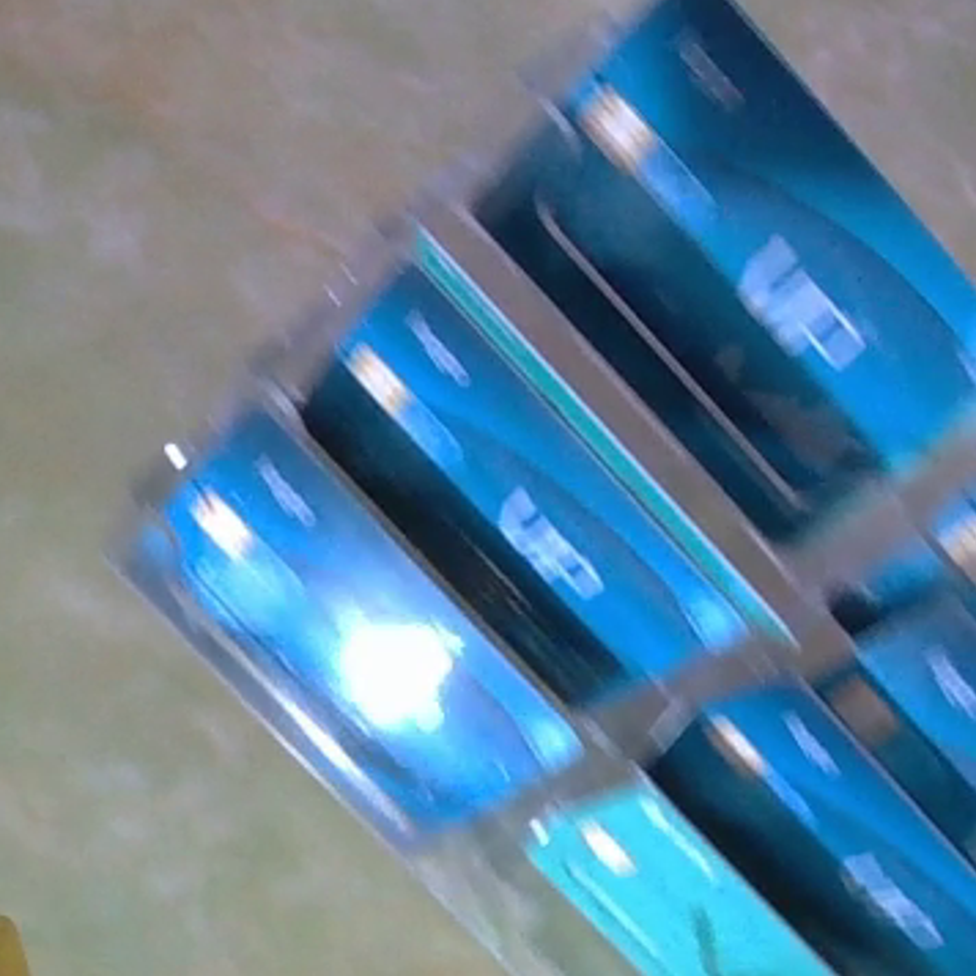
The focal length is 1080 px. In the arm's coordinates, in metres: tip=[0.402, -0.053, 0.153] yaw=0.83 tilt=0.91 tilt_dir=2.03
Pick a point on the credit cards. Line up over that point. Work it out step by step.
Credit cards: pixel (497, 530)
Where the gripper would land: (272, 909)
Gap right in the picture ≈ 0.026 m
Gap up in the picture ≈ 0.069 m
Picture right, in the arm's axes = (cos(yaw), sin(yaw)) = (cos(0.83), sin(0.83)) = (0.675, 0.738)
Picture up, in the arm's axes = (-sin(yaw), cos(yaw)) = (-0.738, 0.675)
Move = gap right × picture right + gap up × picture up = 0.026 × (0.675, 0.738) + 0.069 × (-0.738, 0.675) = (-0.033, 0.066) m
Goal = tip + move = (0.402, -0.053) + (-0.033, 0.066) = (0.369, 0.013) m
Distance to move = √((-0.033)² + 0.066²) = 0.074 m
Lined up before the move (within 0.02 m)? 0.074 ≥ 0.02, so no
